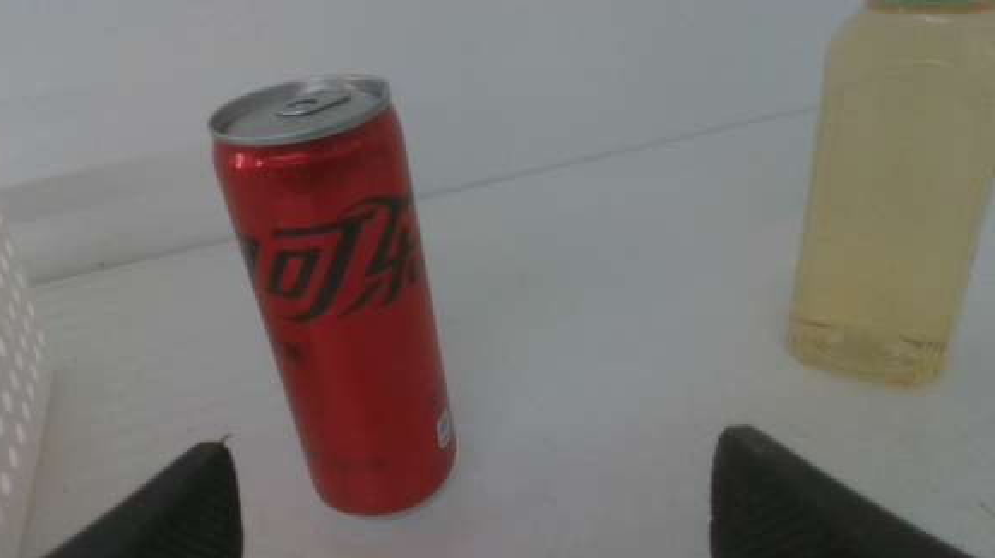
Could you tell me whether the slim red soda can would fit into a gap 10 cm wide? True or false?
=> true
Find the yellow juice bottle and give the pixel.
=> (898, 182)
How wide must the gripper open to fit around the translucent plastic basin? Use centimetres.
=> I don't see the translucent plastic basin anywhere in the frame.
